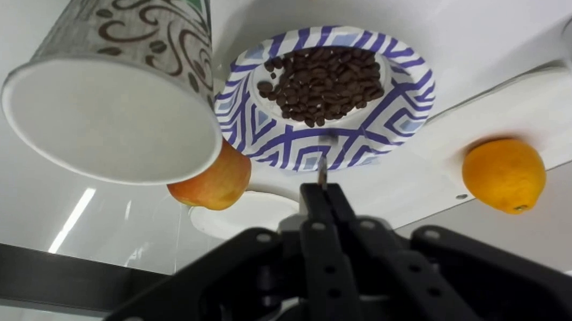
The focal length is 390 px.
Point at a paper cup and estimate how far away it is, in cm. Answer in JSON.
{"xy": [106, 102], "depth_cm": 18.3}
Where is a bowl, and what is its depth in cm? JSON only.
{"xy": [276, 140], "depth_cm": 31.8}
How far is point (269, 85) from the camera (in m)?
0.291
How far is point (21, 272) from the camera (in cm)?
74.6
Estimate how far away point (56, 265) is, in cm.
74.2
